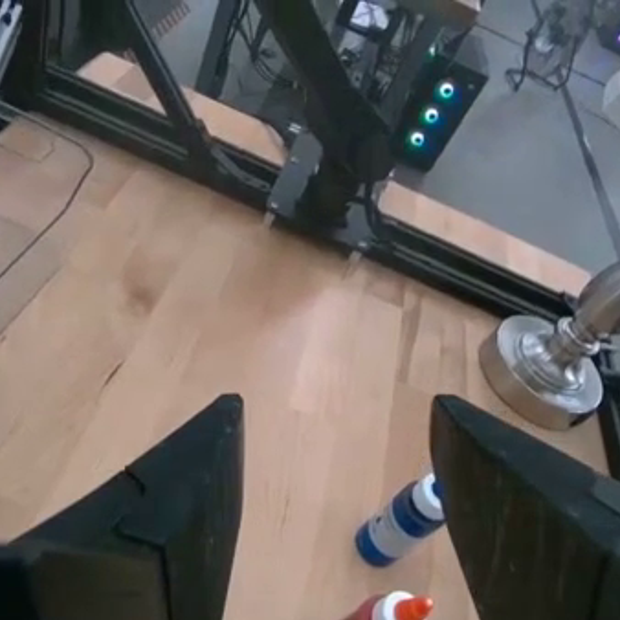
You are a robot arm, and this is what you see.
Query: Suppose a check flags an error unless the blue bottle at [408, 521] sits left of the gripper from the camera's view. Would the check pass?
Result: No.
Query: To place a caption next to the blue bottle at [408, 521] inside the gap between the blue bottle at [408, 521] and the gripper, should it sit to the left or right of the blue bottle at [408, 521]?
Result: Left.
